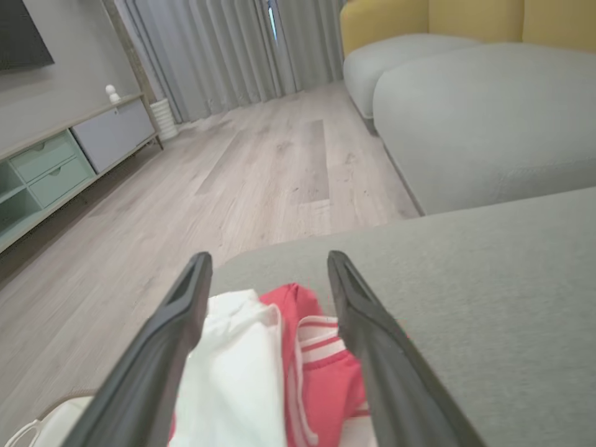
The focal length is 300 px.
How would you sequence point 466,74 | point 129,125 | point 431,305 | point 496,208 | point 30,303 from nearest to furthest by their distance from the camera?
point 431,305 < point 496,208 < point 466,74 < point 30,303 < point 129,125

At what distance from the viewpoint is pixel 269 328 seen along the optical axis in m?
0.182

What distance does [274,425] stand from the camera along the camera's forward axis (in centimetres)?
12.8

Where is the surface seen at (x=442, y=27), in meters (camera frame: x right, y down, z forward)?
(0.918, -1.255, 2.040)

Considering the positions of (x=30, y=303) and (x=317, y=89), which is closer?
(x=30, y=303)

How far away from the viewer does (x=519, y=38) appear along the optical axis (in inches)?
52.38

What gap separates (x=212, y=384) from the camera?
0.154 metres

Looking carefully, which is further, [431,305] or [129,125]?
[129,125]

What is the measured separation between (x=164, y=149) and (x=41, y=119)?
932 millimetres

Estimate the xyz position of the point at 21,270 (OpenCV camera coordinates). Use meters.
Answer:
(-1.357, 0.228, 1.329)

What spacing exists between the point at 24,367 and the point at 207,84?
323.6 cm

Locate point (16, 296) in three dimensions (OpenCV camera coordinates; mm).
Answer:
(-1195, 309, 1139)

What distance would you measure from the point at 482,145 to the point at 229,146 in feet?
6.166

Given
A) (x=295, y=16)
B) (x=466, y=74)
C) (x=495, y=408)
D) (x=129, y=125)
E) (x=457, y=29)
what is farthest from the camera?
(x=295, y=16)

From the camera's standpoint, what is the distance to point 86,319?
0.935 meters

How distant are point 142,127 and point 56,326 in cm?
192.8

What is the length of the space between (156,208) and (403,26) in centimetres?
215.9

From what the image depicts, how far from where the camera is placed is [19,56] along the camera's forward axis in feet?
5.498

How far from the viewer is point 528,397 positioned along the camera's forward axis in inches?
7.59

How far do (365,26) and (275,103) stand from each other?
1.087 metres

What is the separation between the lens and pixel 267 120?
8.577ft

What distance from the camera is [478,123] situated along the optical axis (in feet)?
2.112

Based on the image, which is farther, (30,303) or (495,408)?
(30,303)
